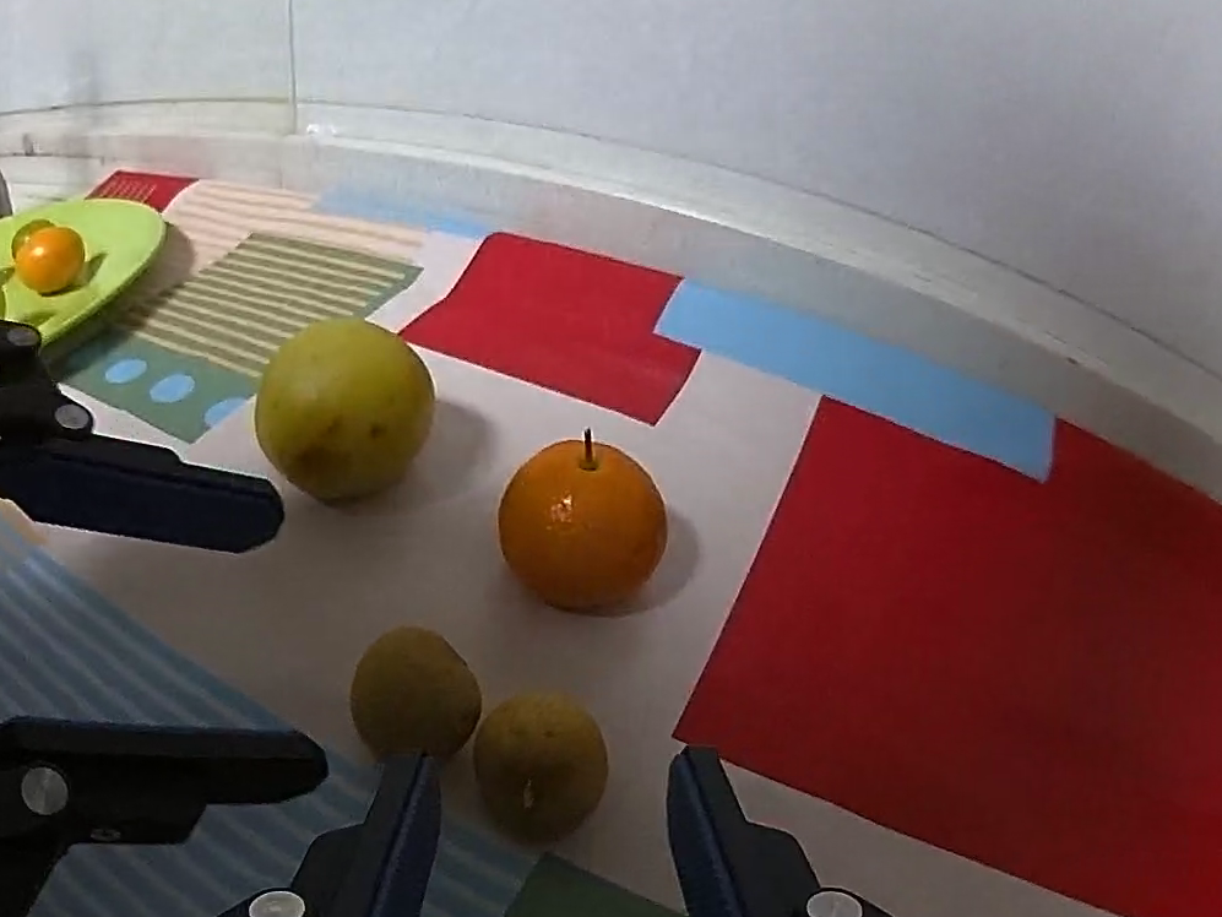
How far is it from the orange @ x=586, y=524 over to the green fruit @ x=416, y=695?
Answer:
~5.5 cm
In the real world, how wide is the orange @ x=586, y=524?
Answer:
~4.0 cm
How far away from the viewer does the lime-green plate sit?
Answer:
~31.0 cm
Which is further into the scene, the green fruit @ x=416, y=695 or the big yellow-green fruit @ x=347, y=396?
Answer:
the big yellow-green fruit
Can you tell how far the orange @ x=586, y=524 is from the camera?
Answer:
~17.0 cm
